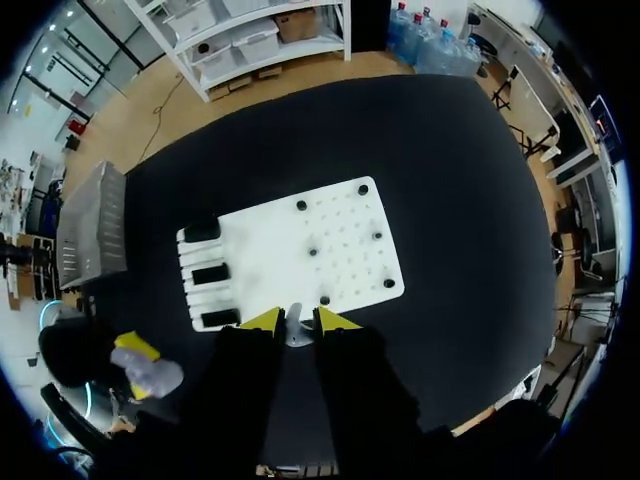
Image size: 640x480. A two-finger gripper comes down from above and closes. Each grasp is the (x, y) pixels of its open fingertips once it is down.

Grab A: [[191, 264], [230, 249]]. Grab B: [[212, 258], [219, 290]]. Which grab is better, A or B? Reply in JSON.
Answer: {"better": "B", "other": "misses"}

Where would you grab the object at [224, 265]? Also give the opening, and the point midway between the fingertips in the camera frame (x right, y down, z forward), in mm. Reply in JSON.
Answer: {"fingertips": [[210, 259], [218, 290]], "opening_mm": 43, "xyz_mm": [-126, 57, 264]}

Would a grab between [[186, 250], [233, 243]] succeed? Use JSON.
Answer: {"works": false, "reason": "slips"}

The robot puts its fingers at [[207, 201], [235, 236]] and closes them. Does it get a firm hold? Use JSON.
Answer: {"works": false, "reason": "slips"}

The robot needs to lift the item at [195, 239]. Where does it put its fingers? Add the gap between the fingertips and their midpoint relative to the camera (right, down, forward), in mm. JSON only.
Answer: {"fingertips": [[205, 216], [208, 249]], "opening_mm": 47, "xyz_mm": [-141, -1, 274]}

